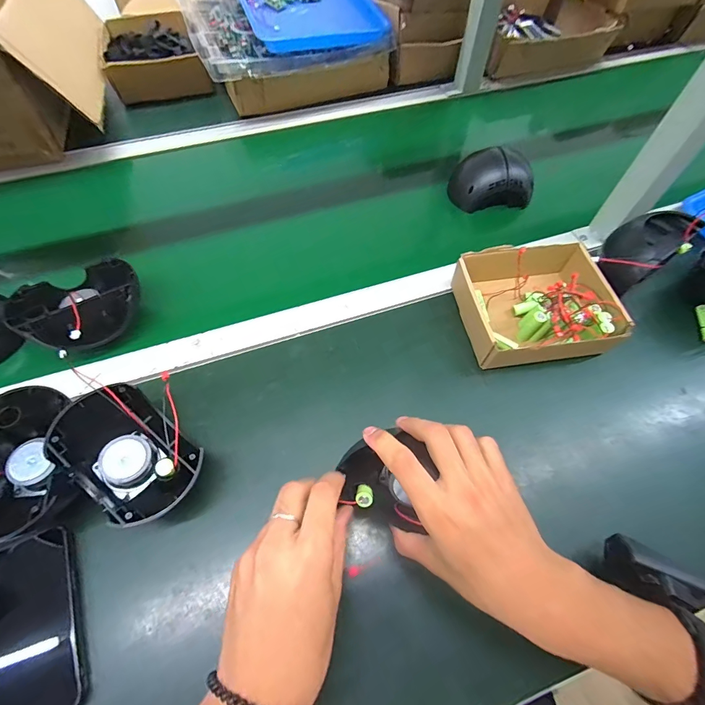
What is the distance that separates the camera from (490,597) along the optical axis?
0.840 ft

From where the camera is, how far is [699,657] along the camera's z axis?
25.7cm

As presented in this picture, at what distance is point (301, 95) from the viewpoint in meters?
0.719

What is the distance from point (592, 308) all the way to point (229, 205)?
0.847 meters

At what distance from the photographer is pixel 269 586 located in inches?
8.56

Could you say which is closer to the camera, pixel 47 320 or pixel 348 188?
pixel 47 320

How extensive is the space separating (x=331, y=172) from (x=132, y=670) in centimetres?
94.7

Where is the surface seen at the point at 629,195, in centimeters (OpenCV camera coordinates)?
(38.2, -21.7, 51.6)

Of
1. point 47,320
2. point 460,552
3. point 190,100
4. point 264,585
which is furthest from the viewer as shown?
point 190,100

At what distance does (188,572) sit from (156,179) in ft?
2.587

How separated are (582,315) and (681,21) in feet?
3.190

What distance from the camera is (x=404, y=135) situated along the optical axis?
86.7 cm

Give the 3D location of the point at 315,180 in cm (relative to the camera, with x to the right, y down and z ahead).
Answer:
(-9.2, -43.1, 94.2)

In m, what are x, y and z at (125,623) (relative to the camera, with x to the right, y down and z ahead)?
(-0.193, 0.230, 0.318)

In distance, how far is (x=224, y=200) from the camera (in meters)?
0.935

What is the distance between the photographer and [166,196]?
0.840 meters

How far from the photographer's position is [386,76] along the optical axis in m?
0.756

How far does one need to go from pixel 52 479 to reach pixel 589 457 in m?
0.525

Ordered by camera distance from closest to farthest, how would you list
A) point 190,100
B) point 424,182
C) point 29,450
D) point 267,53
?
point 29,450, point 267,53, point 190,100, point 424,182

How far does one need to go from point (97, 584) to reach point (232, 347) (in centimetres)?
26.2

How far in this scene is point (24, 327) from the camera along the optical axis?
0.390 metres

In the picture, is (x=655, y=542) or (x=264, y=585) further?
(x=655, y=542)

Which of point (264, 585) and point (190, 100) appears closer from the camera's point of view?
point (264, 585)
